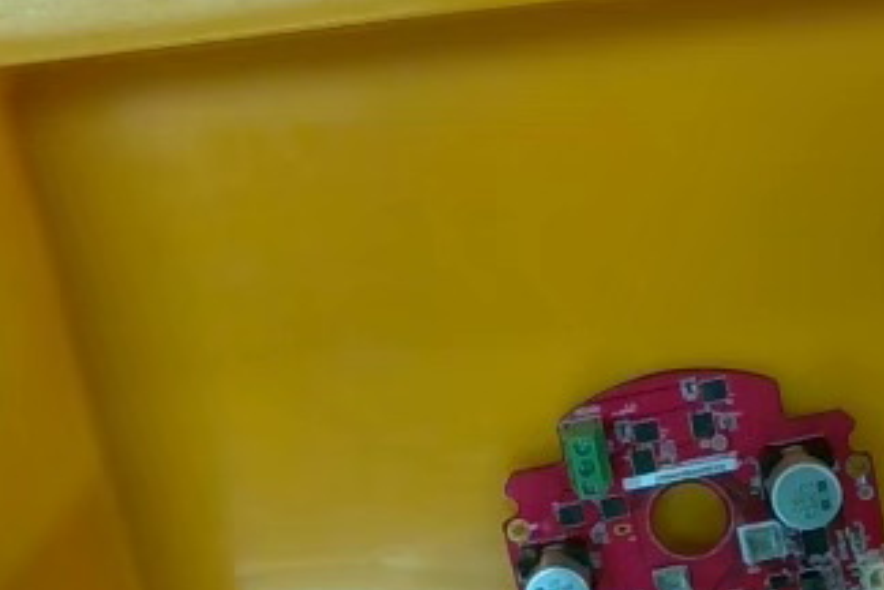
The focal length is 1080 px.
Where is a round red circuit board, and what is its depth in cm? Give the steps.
Position in the image: (688, 547)
Endpoints: (520, 589), (877, 499)
Span in pixels = √((877 - 520)² + (589 - 499)²) = 368 px
True span ≈ 8.9 cm
Distance = focal length · true span / span in pixels = 1080 · 8.9 / 368 = 26.1 cm
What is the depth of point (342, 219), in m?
0.251
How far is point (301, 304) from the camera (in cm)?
25.9
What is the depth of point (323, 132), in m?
0.245
